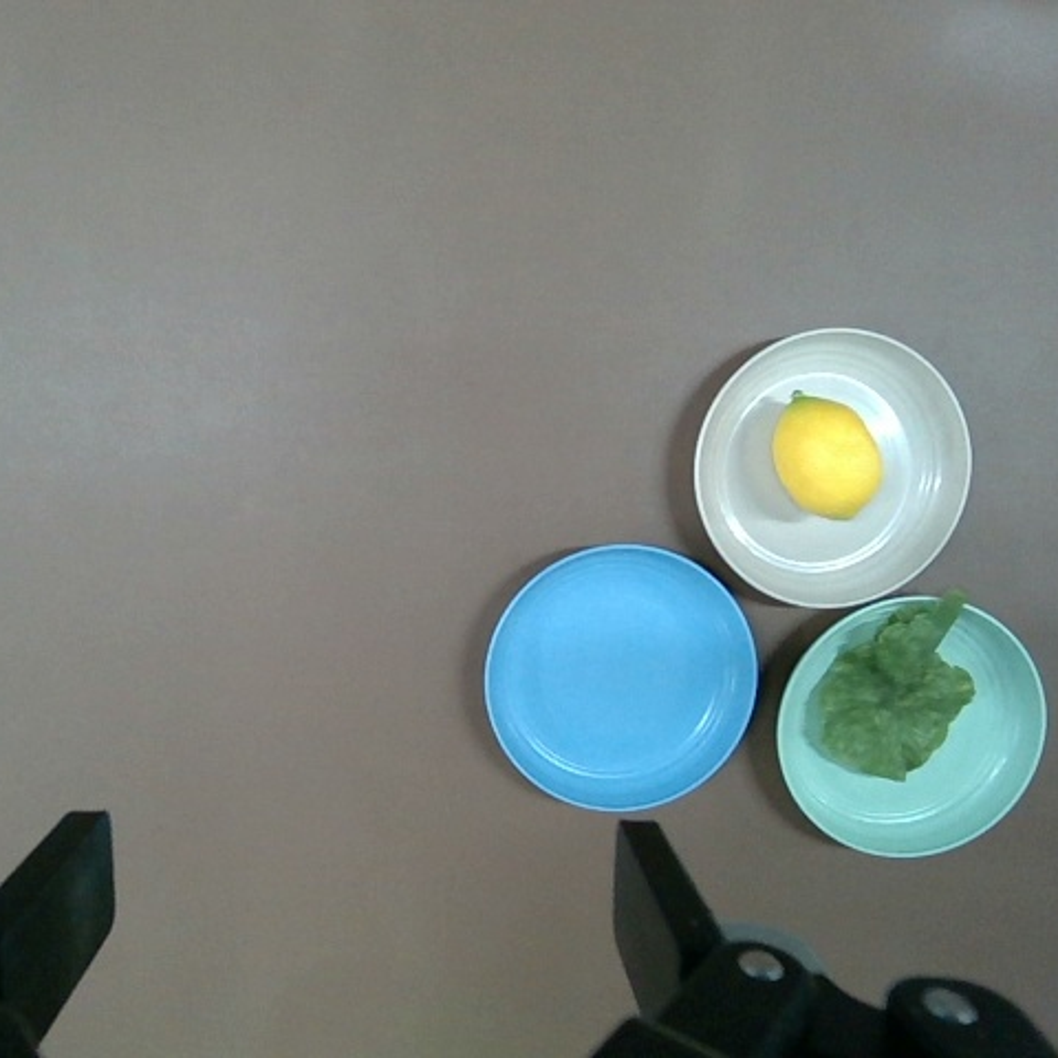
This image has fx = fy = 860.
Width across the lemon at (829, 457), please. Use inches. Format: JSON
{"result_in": 2.8}

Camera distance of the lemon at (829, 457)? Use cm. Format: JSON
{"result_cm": 56.7}

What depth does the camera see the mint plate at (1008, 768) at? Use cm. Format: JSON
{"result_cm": 64.0}

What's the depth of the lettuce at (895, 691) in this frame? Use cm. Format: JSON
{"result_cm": 62.6}

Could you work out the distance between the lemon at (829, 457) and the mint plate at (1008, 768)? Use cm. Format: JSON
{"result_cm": 29.4}

